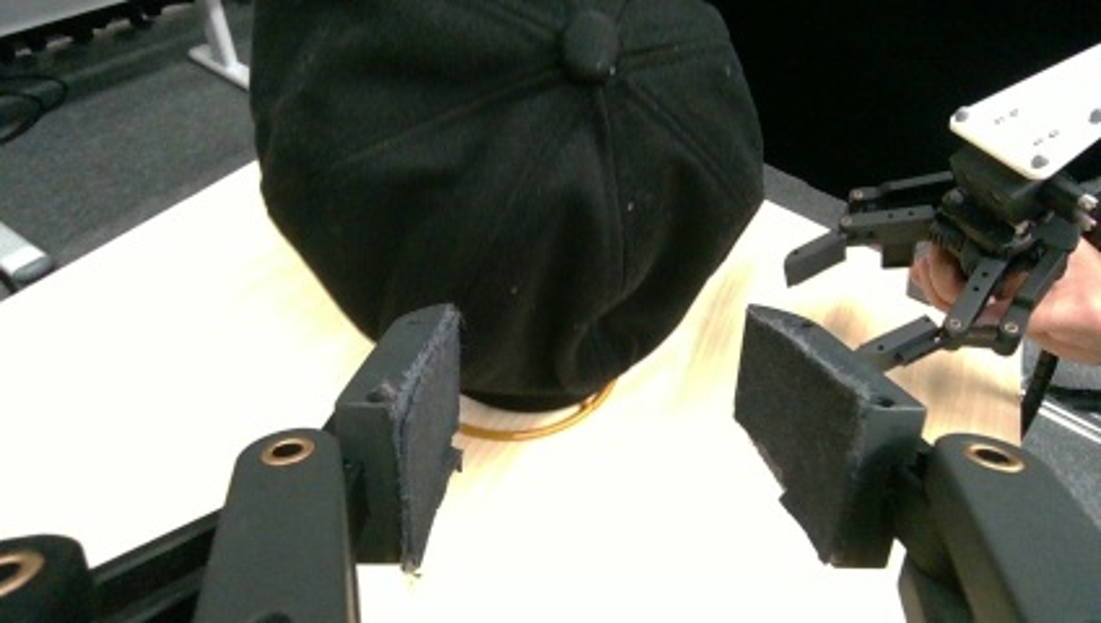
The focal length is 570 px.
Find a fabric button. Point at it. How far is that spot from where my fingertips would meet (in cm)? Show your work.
Where the fingertips would meet: at (598, 349), depth ~ 11.4 cm
Fabric button: at (590, 42), depth ~ 16.3 cm
Forward = object depth - fingertip depth = 16.3 - 11.4 = 4.9 cm
Right of the fingertips ~ 0.2 cm
Down from the fingertips ~ -8.5 cm
Distance = sqrt(forward**2 + right**2 + down**2) = sqrt(4.9**2 + 0.2**2 + (-8.5)**2) = 9.8 cm
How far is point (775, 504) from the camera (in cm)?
33.6
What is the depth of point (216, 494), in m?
0.294
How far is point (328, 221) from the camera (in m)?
0.190
